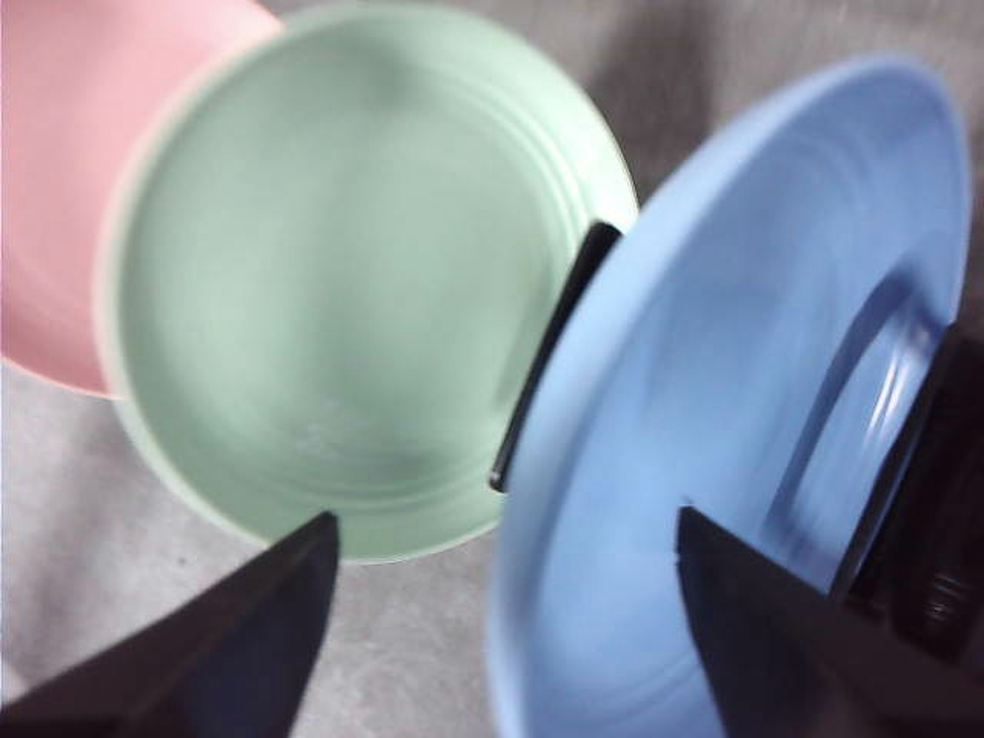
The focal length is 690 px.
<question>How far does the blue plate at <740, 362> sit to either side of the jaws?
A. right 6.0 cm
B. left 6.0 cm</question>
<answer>A</answer>
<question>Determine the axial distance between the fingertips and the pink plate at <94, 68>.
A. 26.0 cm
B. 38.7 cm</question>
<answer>A</answer>
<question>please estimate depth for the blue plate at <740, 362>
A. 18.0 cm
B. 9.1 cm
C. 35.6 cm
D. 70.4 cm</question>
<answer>A</answer>
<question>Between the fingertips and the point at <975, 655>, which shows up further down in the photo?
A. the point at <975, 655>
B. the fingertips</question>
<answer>A</answer>
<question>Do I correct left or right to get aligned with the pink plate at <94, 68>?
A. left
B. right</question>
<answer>A</answer>
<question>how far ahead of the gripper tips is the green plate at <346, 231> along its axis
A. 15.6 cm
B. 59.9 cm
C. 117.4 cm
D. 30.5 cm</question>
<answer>A</answer>
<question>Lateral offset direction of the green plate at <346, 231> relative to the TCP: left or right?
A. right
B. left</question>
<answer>B</answer>
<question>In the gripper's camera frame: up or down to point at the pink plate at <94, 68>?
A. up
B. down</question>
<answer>A</answer>
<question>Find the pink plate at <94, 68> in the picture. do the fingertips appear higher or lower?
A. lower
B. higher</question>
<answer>A</answer>
